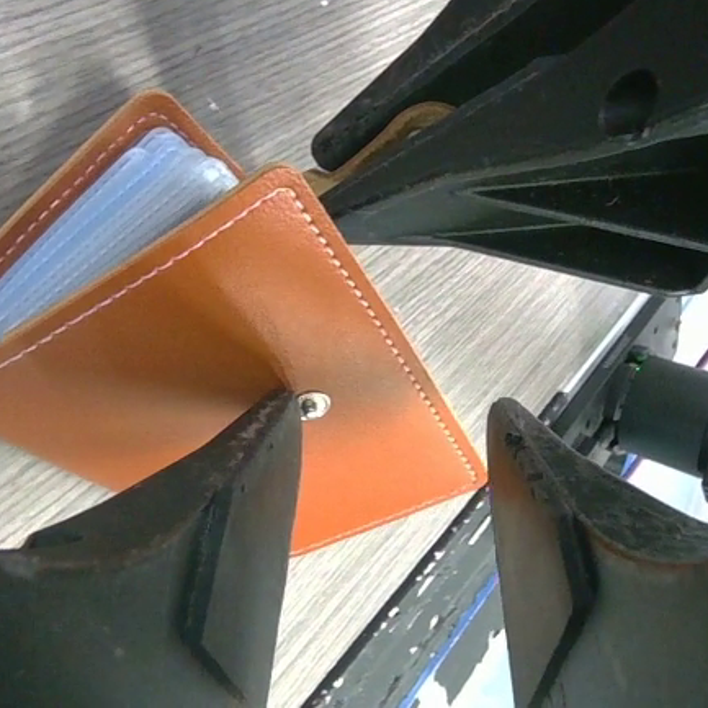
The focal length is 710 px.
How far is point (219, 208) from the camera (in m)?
0.114
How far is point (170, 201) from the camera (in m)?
0.131
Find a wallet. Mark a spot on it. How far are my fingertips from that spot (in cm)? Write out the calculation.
Where the fingertips would meet: pixel (390, 405), depth ~ 14.9 cm
Wallet: pixel (164, 295), depth ~ 12.0 cm
Ahead = object depth - fingertip depth = 12.0 - 14.9 = -2.9 cm
Right of the fingertips ~ -3.8 cm
Down from the fingertips ~ -2.2 cm
Total distance = sqrt(ahead**2 + right**2 + down**2) = sqrt((-2.9)**2 + (-3.8)**2 + (-2.2)**2) = 5.3 cm
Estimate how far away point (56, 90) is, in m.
0.137
